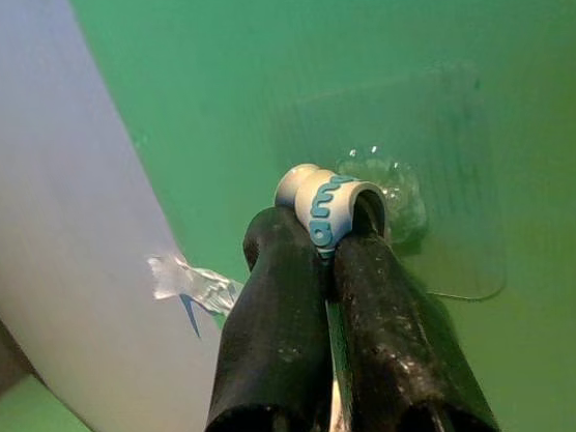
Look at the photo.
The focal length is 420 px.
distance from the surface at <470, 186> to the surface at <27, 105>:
245 millimeters.
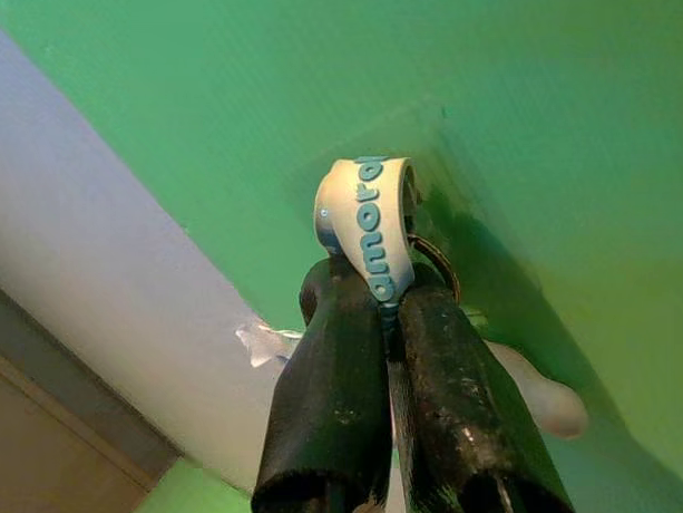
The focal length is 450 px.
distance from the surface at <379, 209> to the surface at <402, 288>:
15 millimeters.
